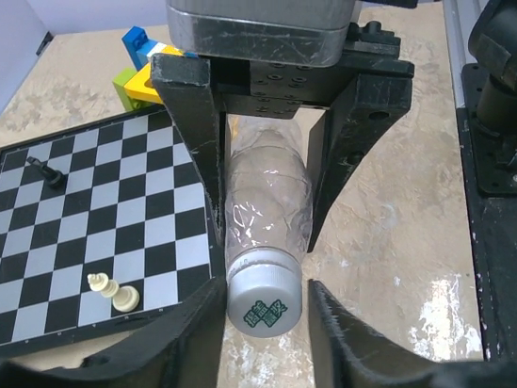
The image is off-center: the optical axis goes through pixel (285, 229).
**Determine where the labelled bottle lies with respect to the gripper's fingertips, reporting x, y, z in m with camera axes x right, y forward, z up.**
0.000, 0.019, 0.037

